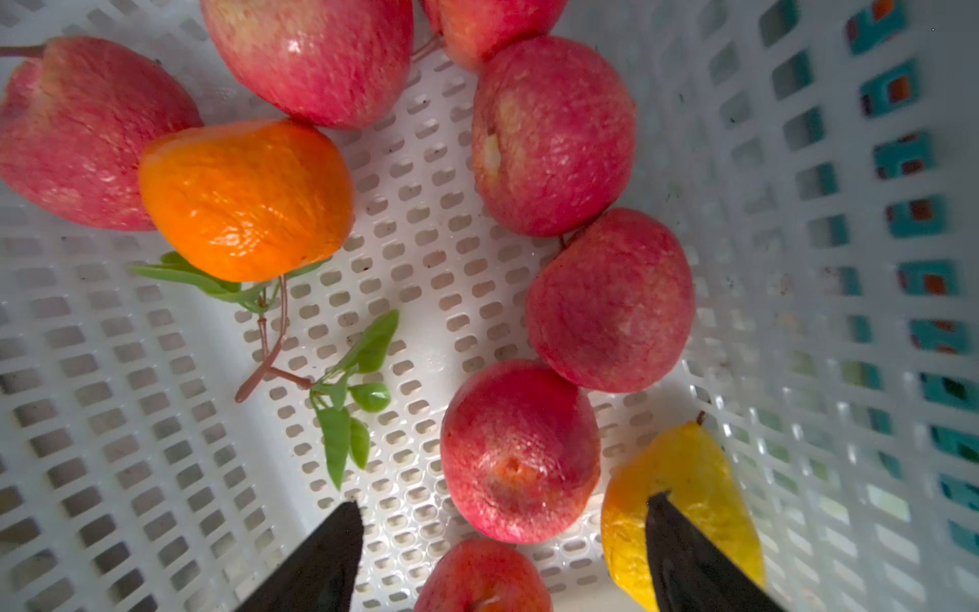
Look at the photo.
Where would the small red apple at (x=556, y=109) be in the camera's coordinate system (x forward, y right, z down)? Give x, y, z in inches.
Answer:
3.5, 0.6, -2.0
